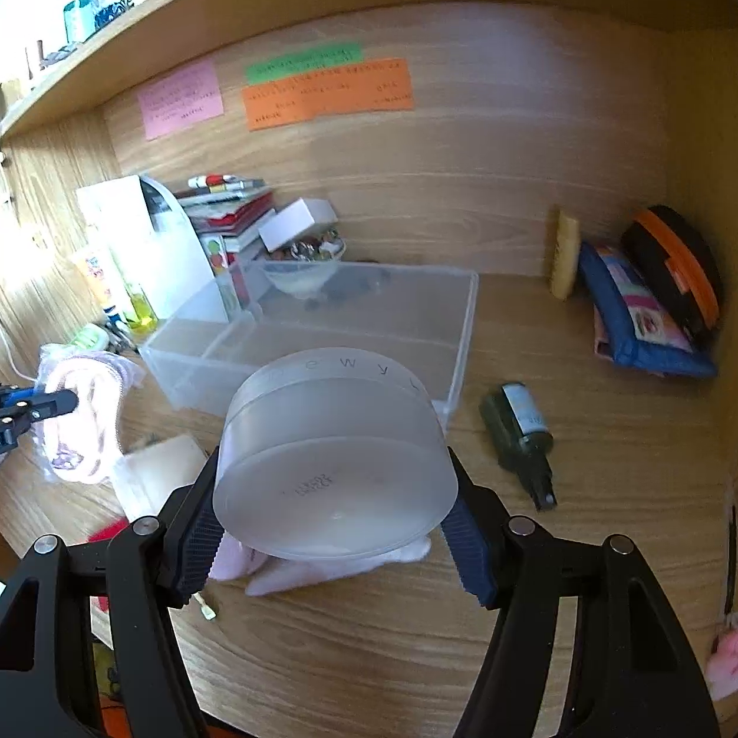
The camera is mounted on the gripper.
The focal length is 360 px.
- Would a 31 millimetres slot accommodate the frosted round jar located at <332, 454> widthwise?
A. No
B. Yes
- A. No
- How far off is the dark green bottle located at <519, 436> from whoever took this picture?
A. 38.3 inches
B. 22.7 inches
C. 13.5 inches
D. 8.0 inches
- D. 8.0 inches
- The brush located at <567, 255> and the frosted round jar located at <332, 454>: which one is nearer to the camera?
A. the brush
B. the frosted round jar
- B. the frosted round jar
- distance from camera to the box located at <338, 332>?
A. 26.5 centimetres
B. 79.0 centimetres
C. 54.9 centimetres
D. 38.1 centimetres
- D. 38.1 centimetres
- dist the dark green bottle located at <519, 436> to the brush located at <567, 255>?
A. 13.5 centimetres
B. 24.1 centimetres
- B. 24.1 centimetres
